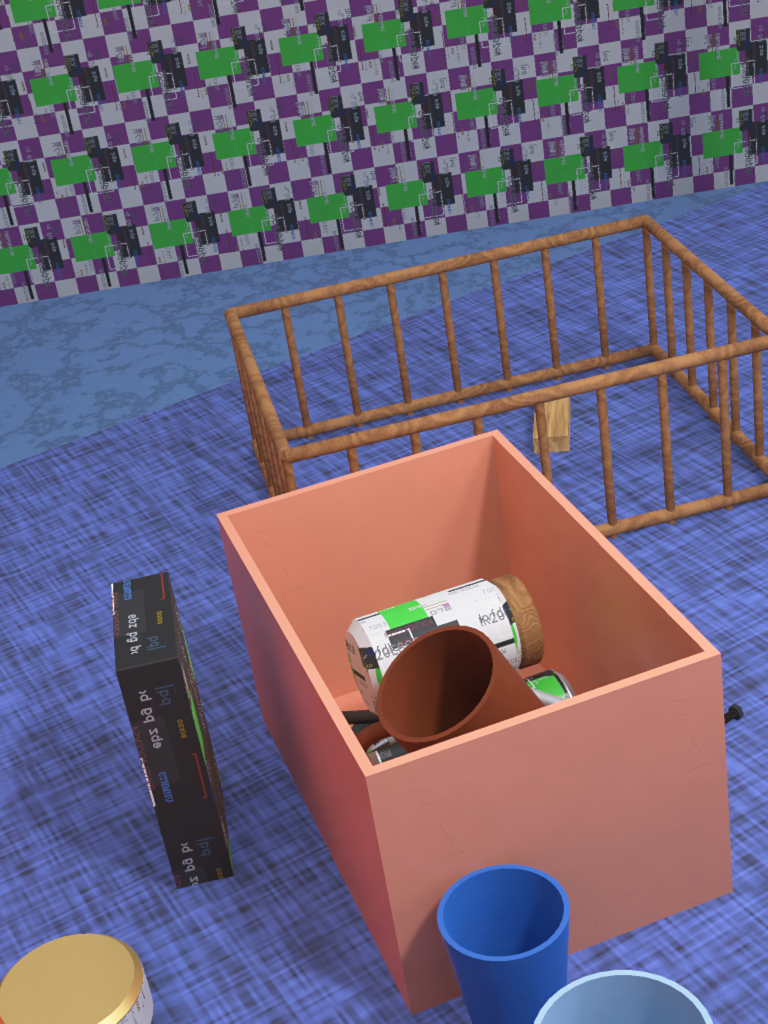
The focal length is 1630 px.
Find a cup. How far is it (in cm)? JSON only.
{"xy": [506, 927], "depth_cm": 87.7}
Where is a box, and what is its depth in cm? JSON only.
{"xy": [170, 729], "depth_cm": 95.1}
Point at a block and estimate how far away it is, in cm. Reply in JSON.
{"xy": [555, 426], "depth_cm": 142.5}
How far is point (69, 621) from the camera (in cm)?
129.6
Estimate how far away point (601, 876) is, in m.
0.899
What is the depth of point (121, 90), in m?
3.776
